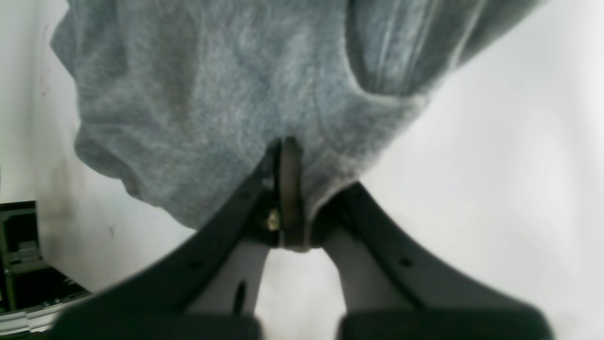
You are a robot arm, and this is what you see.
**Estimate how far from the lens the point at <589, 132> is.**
0.069 m

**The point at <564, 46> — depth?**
0.072 m

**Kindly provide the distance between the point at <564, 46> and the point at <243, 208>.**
0.103 m

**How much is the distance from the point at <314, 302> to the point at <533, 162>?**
0.105 m

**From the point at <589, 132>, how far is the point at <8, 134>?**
0.987 m

